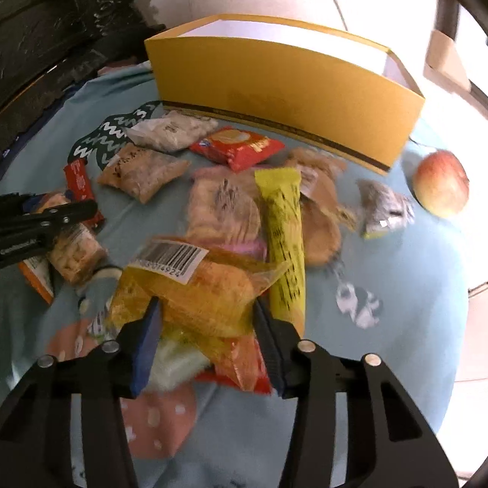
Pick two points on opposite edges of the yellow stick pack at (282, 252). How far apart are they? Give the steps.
True span ≈ 2.6 cm
Opposite edges: (266, 254), (304, 251)
Span in the image = √((304 − 266)² + (254 − 251)²) = 38 px
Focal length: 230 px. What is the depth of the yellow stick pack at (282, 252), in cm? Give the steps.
Distance from the camera = focal length × true span / span in the image = 230 × 2.6 / 38 = 15.7 cm
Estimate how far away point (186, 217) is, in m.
0.186
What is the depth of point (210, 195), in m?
0.184
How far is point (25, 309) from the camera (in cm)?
18.7
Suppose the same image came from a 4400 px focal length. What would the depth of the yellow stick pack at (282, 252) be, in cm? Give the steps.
Distance from the camera = focal length × true span / span in the image = 4400 × 2.6 / 38 = 301.1 cm
